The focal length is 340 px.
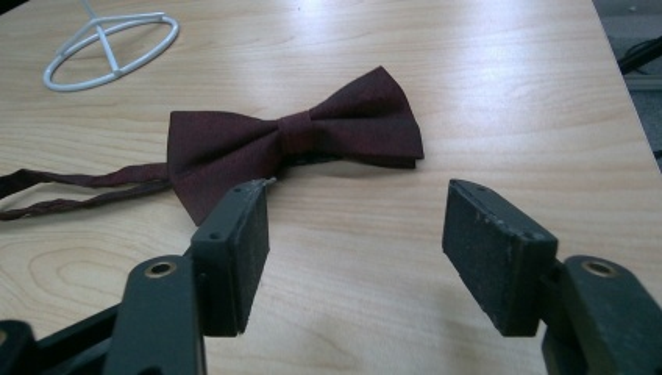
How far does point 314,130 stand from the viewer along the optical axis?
0.175m

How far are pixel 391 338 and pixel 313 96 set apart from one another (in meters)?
0.155

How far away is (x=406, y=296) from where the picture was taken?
0.405ft

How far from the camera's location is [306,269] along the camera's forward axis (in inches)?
5.46

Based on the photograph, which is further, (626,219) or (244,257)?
(626,219)

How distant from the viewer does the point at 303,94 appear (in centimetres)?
22.3

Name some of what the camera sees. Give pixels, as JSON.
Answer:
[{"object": "bow tie", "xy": [292, 141]}]

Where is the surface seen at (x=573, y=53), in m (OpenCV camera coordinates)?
(0.140, -0.076, 0.193)

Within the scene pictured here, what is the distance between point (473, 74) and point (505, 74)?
0.017 meters

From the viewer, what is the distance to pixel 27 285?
6.41 inches

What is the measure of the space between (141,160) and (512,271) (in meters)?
0.214

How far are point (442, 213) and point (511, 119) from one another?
0.224ft

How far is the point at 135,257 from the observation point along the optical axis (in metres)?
0.161

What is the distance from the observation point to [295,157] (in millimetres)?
184

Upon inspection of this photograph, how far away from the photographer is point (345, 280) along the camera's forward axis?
0.132 metres

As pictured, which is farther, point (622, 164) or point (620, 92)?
point (620, 92)

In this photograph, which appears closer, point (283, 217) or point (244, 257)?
point (244, 257)

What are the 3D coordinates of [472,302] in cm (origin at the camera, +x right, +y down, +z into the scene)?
(4.9, 4.0, 11.7)
